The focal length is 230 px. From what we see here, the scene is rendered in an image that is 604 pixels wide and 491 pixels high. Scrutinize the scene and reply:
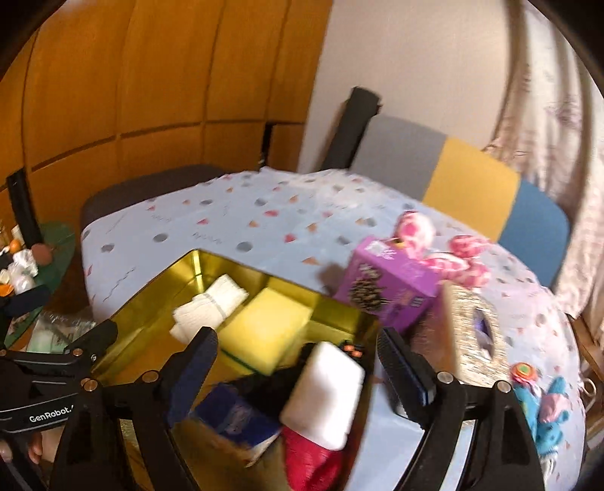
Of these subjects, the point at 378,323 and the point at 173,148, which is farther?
the point at 173,148

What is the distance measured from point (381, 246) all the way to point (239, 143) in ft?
3.287

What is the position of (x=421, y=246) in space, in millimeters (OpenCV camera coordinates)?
(203, -30, 338)

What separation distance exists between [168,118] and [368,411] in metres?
1.016

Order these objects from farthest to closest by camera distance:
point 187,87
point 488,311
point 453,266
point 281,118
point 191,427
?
point 281,118, point 187,87, point 453,266, point 488,311, point 191,427

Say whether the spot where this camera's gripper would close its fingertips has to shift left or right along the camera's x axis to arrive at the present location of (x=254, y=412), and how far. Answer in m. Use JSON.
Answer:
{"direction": "left", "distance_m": 0.039}

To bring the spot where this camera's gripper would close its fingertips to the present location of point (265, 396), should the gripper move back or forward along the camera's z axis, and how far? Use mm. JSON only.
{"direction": "forward", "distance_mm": 65}

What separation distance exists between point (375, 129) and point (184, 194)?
0.871 meters

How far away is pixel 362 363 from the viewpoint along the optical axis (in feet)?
0.771

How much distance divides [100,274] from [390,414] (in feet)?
1.586

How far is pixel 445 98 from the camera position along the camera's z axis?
0.759 meters

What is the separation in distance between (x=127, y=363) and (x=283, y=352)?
19.2cm

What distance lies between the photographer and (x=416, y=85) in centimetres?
81.5

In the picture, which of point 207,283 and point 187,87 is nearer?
point 207,283

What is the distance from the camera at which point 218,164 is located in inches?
38.89

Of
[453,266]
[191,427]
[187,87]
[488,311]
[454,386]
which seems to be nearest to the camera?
[454,386]

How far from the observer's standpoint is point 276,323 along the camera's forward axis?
257 millimetres

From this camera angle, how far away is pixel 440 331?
214 millimetres

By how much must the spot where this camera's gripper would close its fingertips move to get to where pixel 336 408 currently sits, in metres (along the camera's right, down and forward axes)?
(0.032, 0.082, 0.033)

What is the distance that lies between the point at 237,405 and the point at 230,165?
1103 mm

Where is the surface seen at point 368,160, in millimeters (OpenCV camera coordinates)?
(328, -475, 948)

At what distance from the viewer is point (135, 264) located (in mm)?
331

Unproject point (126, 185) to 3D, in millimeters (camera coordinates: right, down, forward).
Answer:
(-564, -262, 587)

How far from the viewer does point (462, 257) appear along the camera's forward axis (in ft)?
1.076

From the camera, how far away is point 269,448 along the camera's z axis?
17.3 centimetres

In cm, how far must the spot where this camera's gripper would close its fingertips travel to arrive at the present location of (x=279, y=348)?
11.7

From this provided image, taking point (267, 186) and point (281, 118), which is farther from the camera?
point (281, 118)
